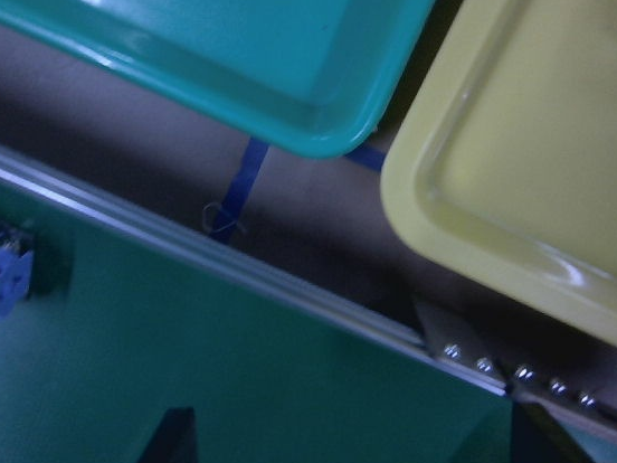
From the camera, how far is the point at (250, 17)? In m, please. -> 0.234 metres
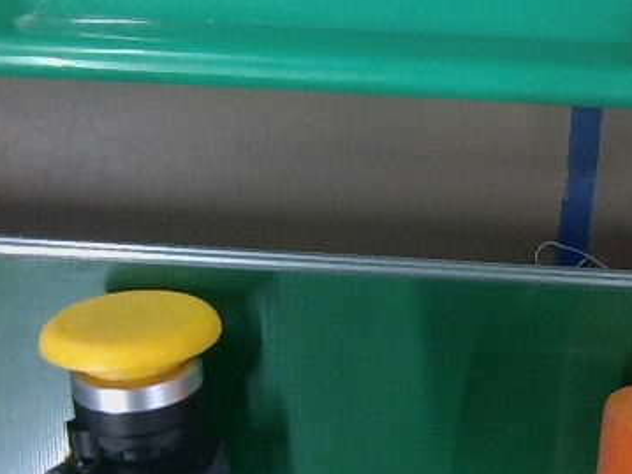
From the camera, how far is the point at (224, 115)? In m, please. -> 0.272 metres
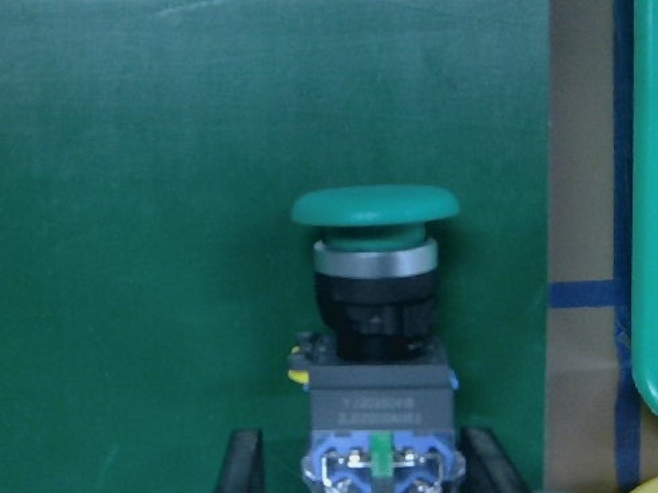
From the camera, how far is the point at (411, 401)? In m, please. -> 0.135 metres
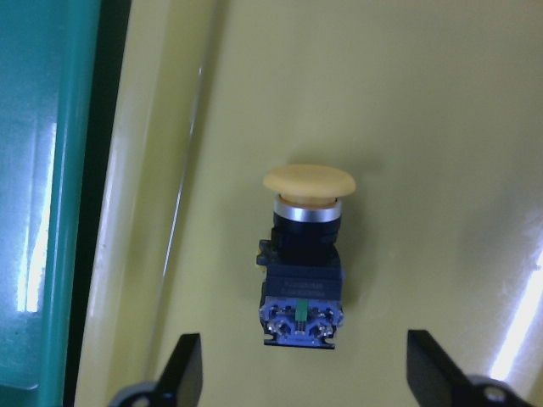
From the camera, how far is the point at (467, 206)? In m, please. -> 0.186 metres
